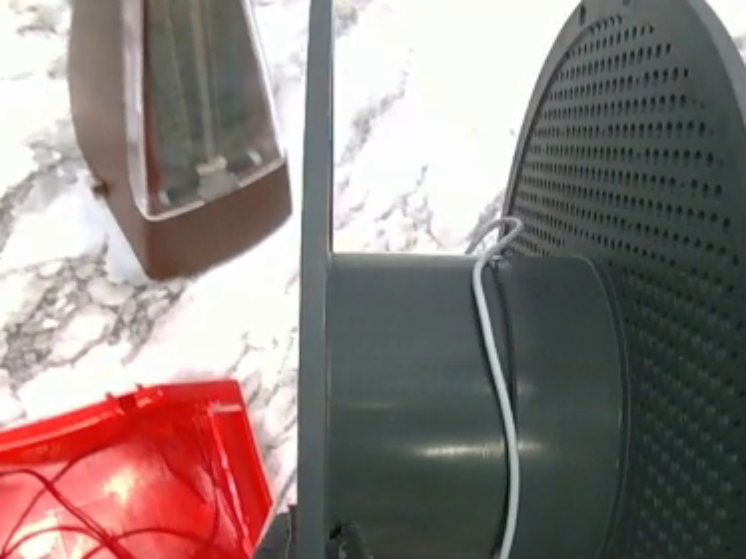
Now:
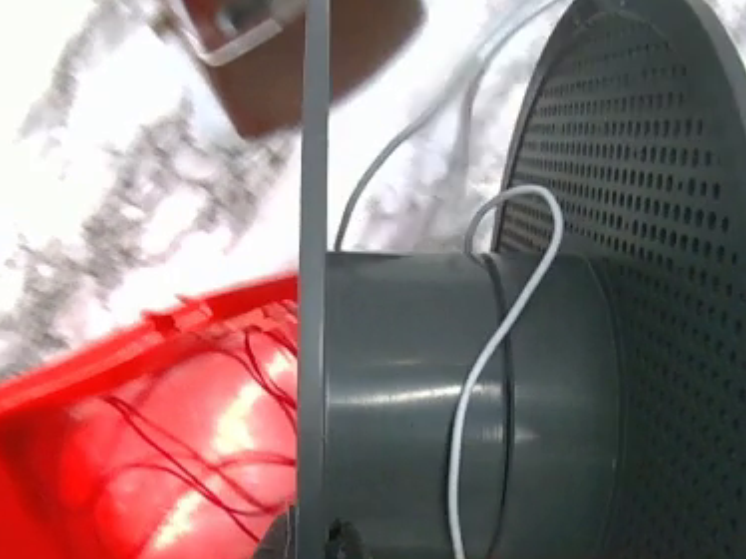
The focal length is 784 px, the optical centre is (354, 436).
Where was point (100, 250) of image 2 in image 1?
[15, 349]
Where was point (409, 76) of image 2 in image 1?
[277, 251]
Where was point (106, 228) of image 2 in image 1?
[23, 332]
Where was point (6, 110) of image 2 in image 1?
out of view
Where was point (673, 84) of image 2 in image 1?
moved
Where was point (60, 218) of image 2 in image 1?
out of view
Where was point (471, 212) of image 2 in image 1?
hidden
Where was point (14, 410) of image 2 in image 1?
out of view
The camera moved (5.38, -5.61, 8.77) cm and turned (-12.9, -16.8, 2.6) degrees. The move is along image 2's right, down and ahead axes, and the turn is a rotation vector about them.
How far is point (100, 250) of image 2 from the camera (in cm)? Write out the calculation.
Match in image 1: (15, 349)
Lens distortion: small
Without the rotation = (15, 349) rotated by (12.9, 16.8, -2.6) degrees = (247, 186)
Parallax in x = 247 - 100 = 147 px
Pixels from centre = 247 - 354 = -107 px
Depth = (focal length · move right - pixels from centre · move ahead) / parallax = (784 · 5.38 - (-107) · 8.77) / 147 = (4217.92 - (-938.39)) / 147 = 5156.31 / 147 = 35.1 cm
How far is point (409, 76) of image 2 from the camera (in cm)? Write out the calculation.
Match in image 1: (277, 251)
Lens distortion: small
Without the rotation = (277, 251) rotated by (12.9, 16.8, -2.6) degrees = (500, 44)
Parallax in x = 500 - 409 = 91 px
Pixels from centre = 500 - 354 = 146 px
Depth = (focal length · move right - pixels from centre · move ahead) / parallax = (784 · 5.38 - 146 · 8.77) / 91 = (4217.92 - 1280.42) / 91 = 2937.5 / 91 = 32.3 cm
